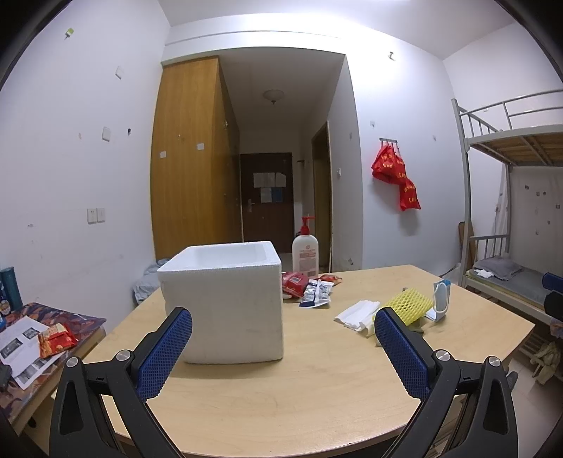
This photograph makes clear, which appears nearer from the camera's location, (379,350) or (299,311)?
(379,350)

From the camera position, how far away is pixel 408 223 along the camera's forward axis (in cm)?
181.3

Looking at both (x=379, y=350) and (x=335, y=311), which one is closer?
(x=379, y=350)

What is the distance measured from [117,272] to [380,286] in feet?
4.879

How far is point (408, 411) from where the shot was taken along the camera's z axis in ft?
0.559

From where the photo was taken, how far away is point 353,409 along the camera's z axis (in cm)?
19.7

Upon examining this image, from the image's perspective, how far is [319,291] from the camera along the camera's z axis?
53.3cm

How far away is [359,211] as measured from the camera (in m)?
1.832

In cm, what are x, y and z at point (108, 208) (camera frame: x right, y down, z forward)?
(-111.4, -24.0, 104.1)

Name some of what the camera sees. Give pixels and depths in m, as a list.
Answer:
- white foam box (225, 299): 0.278 m

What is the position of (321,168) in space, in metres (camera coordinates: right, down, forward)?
(0.562, -1.124, 3.018)

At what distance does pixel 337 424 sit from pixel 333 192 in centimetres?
249.8

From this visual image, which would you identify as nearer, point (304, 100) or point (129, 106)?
point (129, 106)

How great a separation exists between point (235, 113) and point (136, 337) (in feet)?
11.997

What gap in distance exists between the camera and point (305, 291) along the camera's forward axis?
1.795ft

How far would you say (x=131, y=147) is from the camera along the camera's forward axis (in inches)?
48.58

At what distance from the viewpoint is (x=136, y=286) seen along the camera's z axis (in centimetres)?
129.7

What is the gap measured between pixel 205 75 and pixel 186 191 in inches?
45.64
